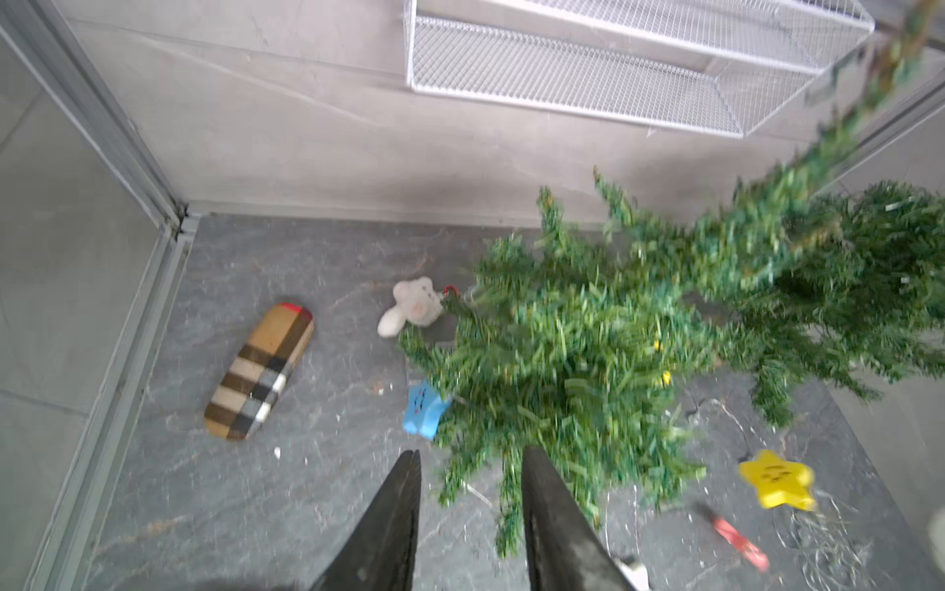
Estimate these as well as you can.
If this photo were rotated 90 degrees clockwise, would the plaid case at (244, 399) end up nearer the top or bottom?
Top
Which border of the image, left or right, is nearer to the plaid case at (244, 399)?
Left
